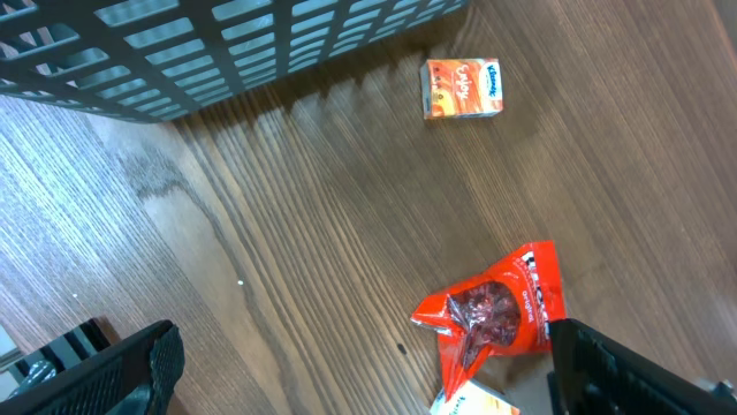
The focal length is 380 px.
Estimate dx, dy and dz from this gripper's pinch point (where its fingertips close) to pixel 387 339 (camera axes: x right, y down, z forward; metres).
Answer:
(0.020, 0.094, 0.269)

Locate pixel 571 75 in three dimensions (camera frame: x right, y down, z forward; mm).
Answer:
(221, -145, 403)

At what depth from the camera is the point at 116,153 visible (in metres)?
0.323

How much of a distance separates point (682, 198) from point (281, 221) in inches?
17.80

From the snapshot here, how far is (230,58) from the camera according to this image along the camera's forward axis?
211 mm

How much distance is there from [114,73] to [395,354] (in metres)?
0.318

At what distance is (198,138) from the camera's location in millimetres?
335

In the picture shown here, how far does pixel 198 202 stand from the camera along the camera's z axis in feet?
1.099

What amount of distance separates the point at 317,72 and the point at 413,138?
113 millimetres

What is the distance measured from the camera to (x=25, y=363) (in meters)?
0.298

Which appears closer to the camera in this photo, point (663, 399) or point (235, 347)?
point (663, 399)

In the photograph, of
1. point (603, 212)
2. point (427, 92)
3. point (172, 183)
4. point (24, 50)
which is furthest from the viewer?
point (603, 212)

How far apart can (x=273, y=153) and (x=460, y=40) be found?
0.221m

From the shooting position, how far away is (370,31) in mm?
281

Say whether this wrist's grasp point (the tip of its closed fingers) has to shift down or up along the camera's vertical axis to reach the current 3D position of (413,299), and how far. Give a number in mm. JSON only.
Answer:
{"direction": "down", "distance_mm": 55}

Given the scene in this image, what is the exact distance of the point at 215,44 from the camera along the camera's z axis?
0.599ft

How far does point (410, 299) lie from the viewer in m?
0.369

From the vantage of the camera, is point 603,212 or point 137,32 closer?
point 137,32

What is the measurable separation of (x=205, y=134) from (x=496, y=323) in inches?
12.37

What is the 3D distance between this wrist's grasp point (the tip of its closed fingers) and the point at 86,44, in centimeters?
14.9

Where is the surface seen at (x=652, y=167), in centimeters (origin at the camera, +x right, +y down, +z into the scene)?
(32.3, -4.7, 42.1)

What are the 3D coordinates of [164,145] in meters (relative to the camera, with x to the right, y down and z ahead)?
(-0.182, -0.056, 0.330)

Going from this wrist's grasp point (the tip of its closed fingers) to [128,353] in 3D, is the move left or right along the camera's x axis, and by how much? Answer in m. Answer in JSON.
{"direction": "left", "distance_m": 0.048}

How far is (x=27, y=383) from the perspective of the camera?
29.4cm

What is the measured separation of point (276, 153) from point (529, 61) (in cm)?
28.0

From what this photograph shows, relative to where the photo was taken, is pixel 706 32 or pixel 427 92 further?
pixel 706 32

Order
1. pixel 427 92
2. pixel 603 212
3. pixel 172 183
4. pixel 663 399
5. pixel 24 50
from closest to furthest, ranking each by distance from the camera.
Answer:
pixel 663 399 → pixel 24 50 → pixel 172 183 → pixel 427 92 → pixel 603 212
